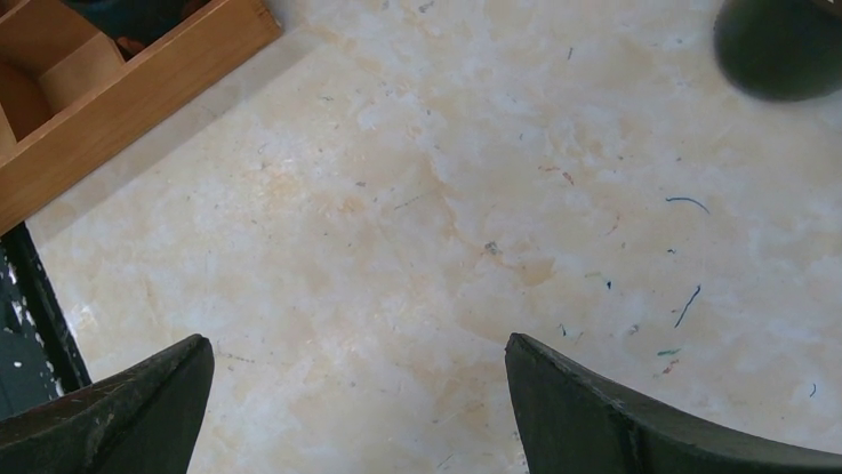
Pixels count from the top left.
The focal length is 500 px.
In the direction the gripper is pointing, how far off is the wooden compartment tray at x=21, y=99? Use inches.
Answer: The wooden compartment tray at x=21, y=99: 8.6 inches.
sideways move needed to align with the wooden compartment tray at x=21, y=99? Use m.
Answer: Best guess: 0.229 meters left.
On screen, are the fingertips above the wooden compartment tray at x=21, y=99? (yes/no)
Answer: No.
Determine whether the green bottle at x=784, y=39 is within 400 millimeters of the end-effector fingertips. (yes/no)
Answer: yes
